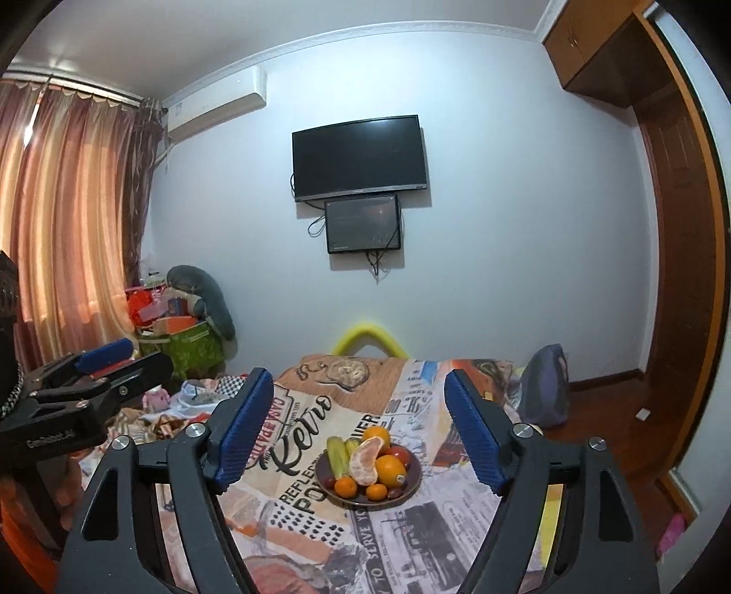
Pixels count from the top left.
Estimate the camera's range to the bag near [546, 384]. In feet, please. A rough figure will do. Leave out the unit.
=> 4
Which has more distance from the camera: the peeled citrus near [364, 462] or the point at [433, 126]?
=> point at [433, 126]
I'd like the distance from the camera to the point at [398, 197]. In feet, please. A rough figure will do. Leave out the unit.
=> 5
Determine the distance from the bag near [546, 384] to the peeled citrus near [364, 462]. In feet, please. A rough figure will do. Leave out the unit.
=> 4
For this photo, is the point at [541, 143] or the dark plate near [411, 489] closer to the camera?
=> dark plate near [411, 489]
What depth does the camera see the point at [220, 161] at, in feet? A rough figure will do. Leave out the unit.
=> 5
